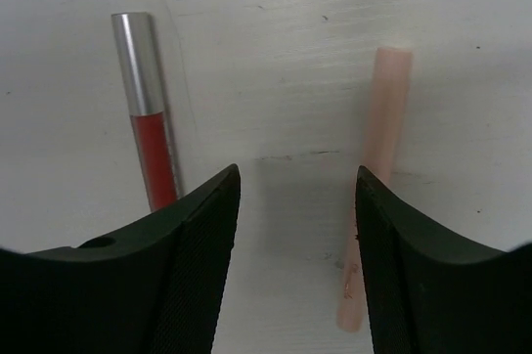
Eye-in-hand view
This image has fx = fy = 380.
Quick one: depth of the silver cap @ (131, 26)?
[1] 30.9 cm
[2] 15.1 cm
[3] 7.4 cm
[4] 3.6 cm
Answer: 2
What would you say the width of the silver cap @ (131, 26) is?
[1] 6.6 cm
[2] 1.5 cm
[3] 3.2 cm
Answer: 2
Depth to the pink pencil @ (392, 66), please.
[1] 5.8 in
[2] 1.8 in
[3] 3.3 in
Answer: 1
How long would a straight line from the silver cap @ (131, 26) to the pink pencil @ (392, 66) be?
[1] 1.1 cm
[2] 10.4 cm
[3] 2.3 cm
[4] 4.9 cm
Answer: 2
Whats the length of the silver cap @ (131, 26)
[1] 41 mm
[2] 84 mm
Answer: 1
